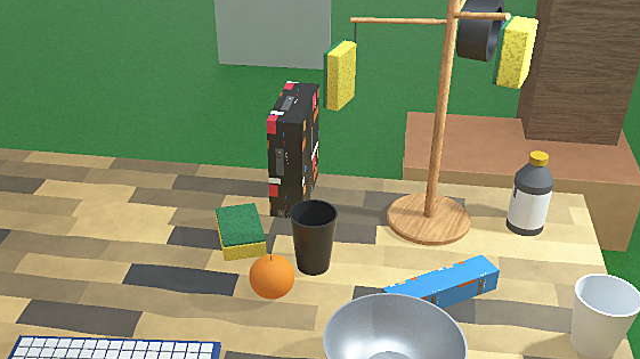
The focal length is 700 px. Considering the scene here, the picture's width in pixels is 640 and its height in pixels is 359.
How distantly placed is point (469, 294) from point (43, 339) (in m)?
0.649

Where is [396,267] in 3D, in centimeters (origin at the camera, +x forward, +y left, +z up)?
(117.3, -12.8, -14.7)

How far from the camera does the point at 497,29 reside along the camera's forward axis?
3.885 ft

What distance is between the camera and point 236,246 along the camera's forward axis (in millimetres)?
1167

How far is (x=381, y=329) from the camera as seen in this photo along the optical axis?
1.023m

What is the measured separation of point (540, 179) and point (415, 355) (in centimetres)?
39.3

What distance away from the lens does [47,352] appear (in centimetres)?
97.5

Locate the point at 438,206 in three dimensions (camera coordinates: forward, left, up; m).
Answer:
(1.299, -0.218, -0.051)

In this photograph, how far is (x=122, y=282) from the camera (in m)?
1.131

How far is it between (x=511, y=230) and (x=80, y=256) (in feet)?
2.490

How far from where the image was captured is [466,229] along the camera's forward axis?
48.92 inches

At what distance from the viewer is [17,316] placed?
1.060 m

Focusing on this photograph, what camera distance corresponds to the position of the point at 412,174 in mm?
2665

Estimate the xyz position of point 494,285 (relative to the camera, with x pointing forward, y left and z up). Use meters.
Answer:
(1.122, -0.277, -0.169)

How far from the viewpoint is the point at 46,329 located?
1.037m
